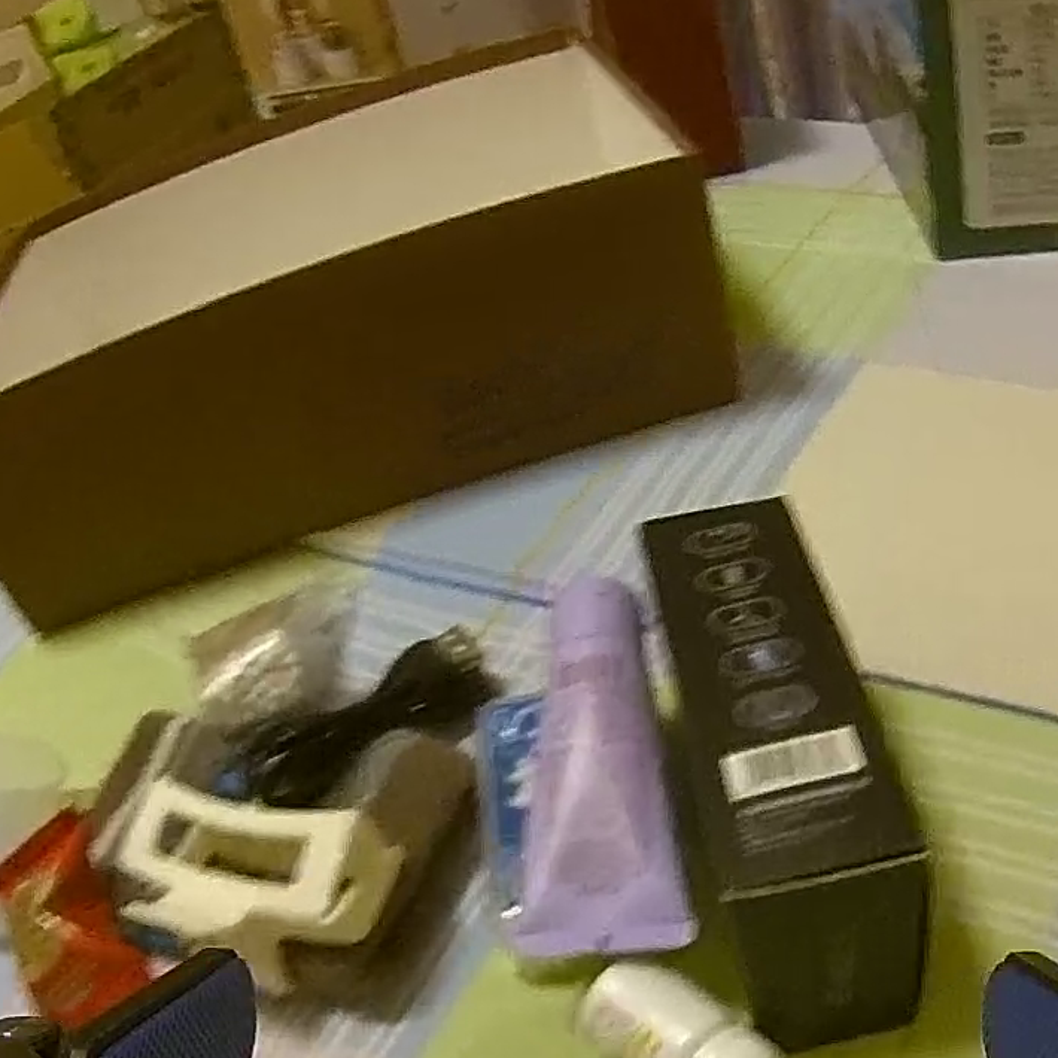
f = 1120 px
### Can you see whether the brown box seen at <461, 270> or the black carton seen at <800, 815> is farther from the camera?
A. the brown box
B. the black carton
A. the brown box

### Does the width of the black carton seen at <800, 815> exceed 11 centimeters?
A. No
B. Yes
A. No

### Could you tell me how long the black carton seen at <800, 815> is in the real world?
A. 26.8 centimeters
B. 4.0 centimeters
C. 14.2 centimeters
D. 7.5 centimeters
C. 14.2 centimeters

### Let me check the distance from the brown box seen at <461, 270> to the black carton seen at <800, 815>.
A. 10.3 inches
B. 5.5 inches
A. 10.3 inches

